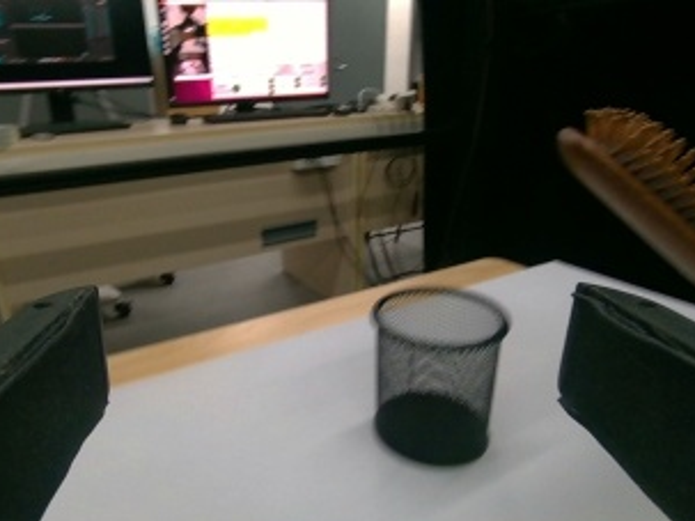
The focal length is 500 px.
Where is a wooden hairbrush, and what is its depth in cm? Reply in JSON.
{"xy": [680, 205], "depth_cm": 26.7}
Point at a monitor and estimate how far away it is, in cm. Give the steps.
Location: (246, 47)
Opposite edges: (164, 55), (329, 55)
Size in the image = 329 - 164 = 165 px
Physical size ~ 60.6 cm
Distance = focal length * physical size / size in the image = 500 * 60.6 / 165 = 183.6 cm
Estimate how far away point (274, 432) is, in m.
0.380
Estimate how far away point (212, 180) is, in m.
1.521
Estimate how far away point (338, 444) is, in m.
0.366
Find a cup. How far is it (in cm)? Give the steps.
Location: (441, 327)
Opposite edges: (440, 290), (440, 462)
Size in the image = 462 - 290 = 172 px
Physical size ~ 12.2 cm
Distance = focal length * physical size / size in the image = 500 * 12.2 / 172 = 35.5 cm
